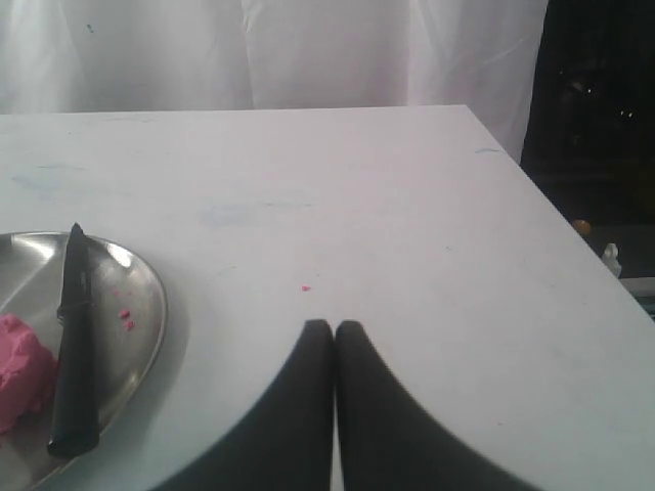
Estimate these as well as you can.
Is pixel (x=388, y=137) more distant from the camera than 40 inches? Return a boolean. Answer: false
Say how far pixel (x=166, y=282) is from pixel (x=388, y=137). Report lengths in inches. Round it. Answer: 15 inches
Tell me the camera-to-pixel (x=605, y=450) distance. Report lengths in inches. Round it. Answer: 12 inches
